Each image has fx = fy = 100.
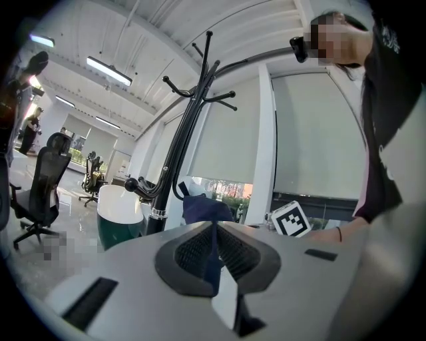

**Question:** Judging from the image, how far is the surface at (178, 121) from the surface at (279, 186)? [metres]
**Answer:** The real-world distance between the surface at (178, 121) and the surface at (279, 186) is approximately 2.27m.

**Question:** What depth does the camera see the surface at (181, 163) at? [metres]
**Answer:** The depth of the surface at (181, 163) is 0.28m.

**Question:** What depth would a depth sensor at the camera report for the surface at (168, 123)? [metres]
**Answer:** The photo places the surface at (168, 123) at a depth of 2.44m.

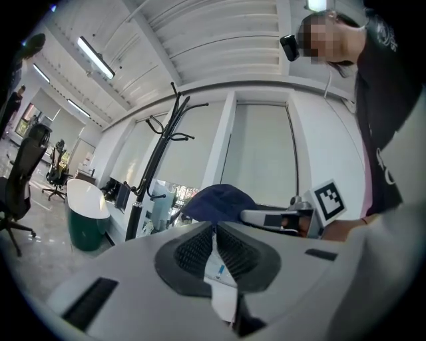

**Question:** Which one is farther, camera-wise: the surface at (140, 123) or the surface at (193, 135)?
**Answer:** Between the surface at (140, 123) and the surface at (193, 135), the greater distance from the camera belongs to the surface at (140, 123).

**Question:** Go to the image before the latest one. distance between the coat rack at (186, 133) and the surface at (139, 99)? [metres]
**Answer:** Straight-line distance, the coat rack at (186, 133) to the surface at (139, 99): 3.33m.

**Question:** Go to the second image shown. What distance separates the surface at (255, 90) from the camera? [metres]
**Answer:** The range from the camera to the surface at (255, 90) is 1.15m.

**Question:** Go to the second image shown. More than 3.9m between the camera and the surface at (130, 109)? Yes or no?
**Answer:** No.

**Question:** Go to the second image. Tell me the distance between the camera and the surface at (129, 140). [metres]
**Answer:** The surface at (129, 140) is at a depth of 2.03m.

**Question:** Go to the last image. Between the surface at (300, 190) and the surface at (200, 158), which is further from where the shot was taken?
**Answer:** Between the surface at (200, 158) and the surface at (300, 190), the greater distance from the camera belongs to the surface at (200, 158).

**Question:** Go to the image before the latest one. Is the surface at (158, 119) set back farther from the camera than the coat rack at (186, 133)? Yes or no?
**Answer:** Yes.

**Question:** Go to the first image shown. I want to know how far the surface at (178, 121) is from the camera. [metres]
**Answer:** The distance from the camera to the surface at (178, 121) is 2.06m.

